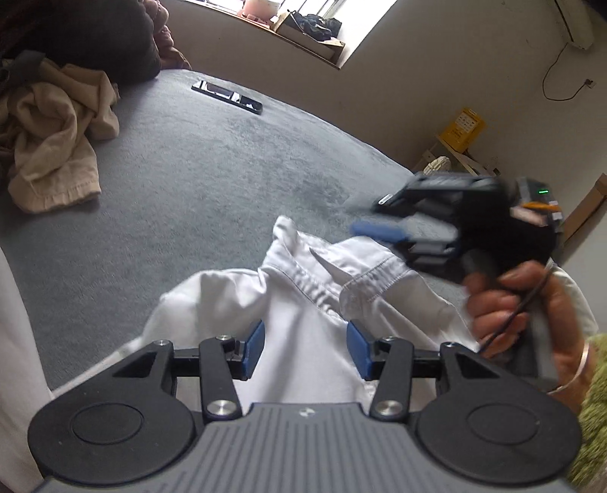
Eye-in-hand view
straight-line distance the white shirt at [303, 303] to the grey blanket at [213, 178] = 178 millimetres
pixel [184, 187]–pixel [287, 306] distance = 161 millimetres
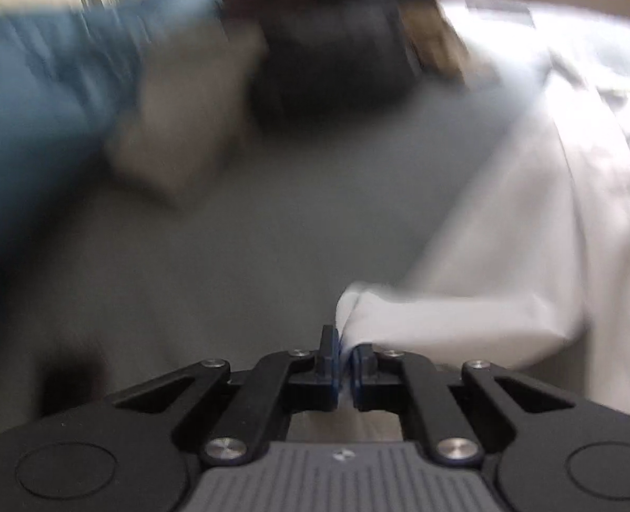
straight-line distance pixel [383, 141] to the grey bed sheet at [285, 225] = 140 millimetres
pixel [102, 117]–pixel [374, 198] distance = 345 millimetres
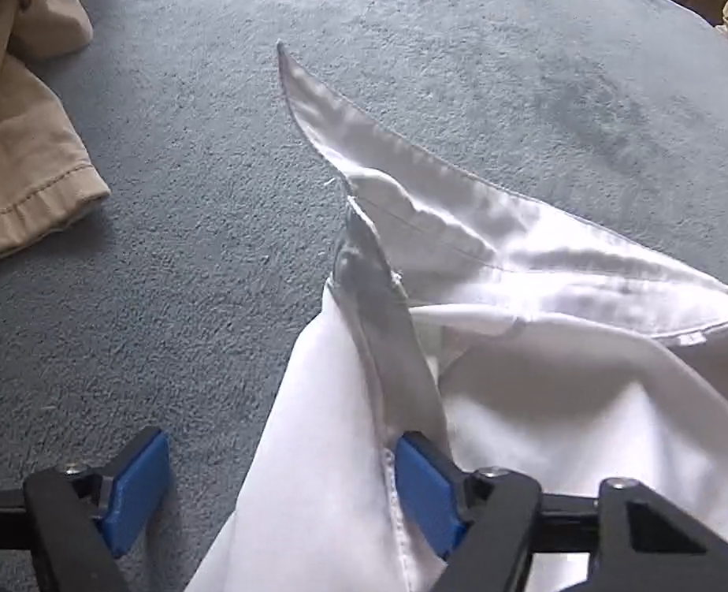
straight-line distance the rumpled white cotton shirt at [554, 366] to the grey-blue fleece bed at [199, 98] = 179 millimetres
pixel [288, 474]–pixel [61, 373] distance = 72 millimetres
